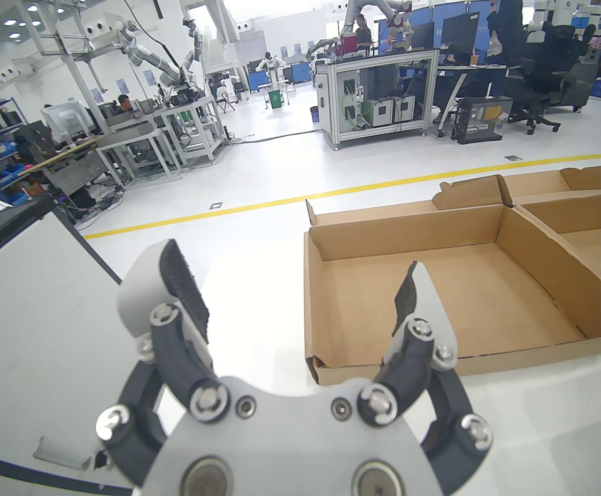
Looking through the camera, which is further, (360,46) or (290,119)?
(290,119)

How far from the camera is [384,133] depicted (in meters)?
2.89

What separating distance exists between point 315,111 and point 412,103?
74.68 inches

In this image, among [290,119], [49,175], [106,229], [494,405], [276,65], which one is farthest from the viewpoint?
[276,65]

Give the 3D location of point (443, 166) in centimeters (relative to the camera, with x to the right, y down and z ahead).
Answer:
(148.1, -82.8, 215.0)

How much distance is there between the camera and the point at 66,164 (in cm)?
295.2

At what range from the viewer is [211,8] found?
3762 millimetres

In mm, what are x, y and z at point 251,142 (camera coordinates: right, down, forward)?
(-731, -1929, 3933)

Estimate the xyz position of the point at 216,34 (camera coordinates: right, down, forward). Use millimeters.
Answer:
(-1460, -4113, 4012)

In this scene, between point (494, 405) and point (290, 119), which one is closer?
point (494, 405)

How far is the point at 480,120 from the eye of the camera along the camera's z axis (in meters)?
2.37

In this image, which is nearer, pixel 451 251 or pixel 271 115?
pixel 451 251

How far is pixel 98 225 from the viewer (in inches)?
102.39

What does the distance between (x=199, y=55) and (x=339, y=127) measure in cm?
292.3

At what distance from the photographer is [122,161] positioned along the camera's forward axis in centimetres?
359.8

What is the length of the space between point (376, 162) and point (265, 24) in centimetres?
492.4

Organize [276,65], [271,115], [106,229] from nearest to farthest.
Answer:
[106,229], [271,115], [276,65]

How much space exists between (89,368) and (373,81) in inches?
144.18

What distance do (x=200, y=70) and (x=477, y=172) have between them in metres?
4.74

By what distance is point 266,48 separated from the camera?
5.08 m

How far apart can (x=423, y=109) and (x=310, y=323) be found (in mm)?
3536

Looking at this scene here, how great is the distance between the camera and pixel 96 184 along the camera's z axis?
3768 millimetres

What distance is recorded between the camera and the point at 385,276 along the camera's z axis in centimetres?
34.8
